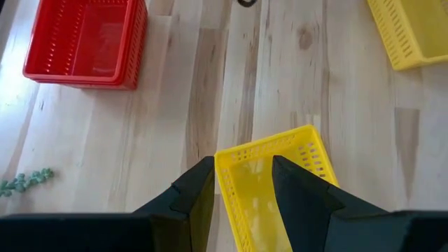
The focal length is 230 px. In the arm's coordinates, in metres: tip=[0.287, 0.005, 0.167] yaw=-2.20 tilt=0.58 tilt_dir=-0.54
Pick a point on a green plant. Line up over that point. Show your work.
Green plant: pixel (22, 183)
Going straight down, the gripper lands at: (242, 176)
Offset right in the image ≈ -0.288 m
Offset up in the image ≈ -0.008 m
Image right, in the arm's axes = (cos(yaw), sin(yaw)) = (cos(-2.20), sin(-2.20)) = (-0.589, -0.808)
Image up, in the arm's axes = (-sin(yaw), cos(yaw)) = (0.808, -0.589)
Move = offset right × image right + offset up × image up = -0.288 × (-0.589, -0.808) + (-0.008) × (0.808, -0.589) = (0.163, 0.237) m
Target = tip + move = (0.287, 0.005) + (0.163, 0.237) = (0.450, 0.242) m
Length of the move = √(0.163² + 0.237²) = 0.288 m
Lined up before moving (within 0.02 m)? 0.288 ≥ 0.02, so no
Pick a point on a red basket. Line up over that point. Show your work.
Red basket: pixel (86, 45)
Going straight down, the gripper lands at: (242, 176)
Offset right in the image ≈ -0.219 m
Offset up in the image ≈ 0.184 m
Image right, in the arm's axes = (cos(yaw), sin(yaw)) = (cos(-2.20), sin(-2.20)) = (-0.589, -0.808)
Image up, in the arm's axes = (-sin(yaw), cos(yaw)) = (0.808, -0.589)
Move = offset right × image right + offset up × image up = -0.219 × (-0.589, -0.808) + 0.184 × (0.808, -0.589) = (0.278, 0.069) m
Target = tip + move = (0.287, 0.005) + (0.278, 0.069) = (0.565, 0.074) m
Length of the move = √(0.278² + 0.069²) = 0.286 m
Lined up before moving (within 0.02 m)? 0.286 ≥ 0.02, so no
